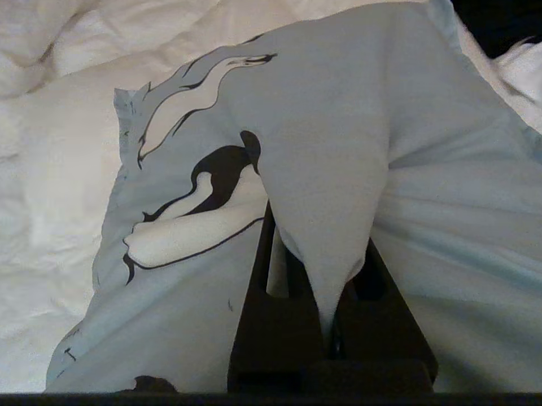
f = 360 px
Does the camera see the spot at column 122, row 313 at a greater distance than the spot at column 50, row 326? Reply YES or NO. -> NO.
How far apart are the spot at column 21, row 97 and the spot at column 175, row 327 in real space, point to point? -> Roughly 1026 millimetres.
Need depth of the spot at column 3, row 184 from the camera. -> Roughly 980 millimetres.
